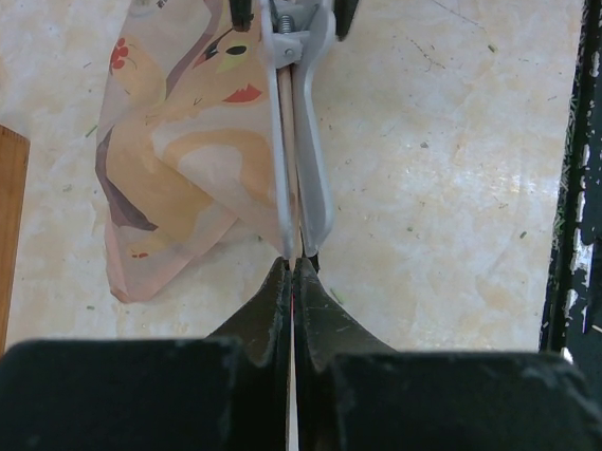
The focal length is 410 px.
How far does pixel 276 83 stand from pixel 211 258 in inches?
6.73

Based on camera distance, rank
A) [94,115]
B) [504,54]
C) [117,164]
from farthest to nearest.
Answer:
[94,115] > [504,54] > [117,164]

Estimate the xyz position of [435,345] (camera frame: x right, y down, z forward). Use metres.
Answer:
(0.081, 0.073, 0.251)

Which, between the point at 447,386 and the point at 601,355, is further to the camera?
the point at 601,355

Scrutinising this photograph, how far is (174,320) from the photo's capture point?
277 mm

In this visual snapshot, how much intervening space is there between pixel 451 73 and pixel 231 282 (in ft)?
0.68

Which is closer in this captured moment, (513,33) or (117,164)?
(117,164)

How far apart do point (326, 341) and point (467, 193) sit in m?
0.22

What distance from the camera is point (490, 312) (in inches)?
9.86

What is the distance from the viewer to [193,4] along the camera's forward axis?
0.676 feet

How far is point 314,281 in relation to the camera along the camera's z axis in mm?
123

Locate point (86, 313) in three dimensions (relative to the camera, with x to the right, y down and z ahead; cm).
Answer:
(-15.2, 6.2, 28.8)

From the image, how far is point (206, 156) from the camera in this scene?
0.17 m

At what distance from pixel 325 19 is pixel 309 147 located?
40 mm

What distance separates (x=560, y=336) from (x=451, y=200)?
100 mm

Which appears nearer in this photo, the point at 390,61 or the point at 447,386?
the point at 447,386

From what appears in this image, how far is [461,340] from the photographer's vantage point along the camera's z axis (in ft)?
0.82

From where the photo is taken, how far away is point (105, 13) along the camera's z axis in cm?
33.9

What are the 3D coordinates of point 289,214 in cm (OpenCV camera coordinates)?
(-0.4, -0.3, 12.5)

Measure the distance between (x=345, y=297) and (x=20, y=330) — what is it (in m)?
0.23

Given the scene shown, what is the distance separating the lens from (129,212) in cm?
23.8

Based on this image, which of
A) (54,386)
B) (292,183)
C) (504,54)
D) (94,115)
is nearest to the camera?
(54,386)

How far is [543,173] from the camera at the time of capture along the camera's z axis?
262mm
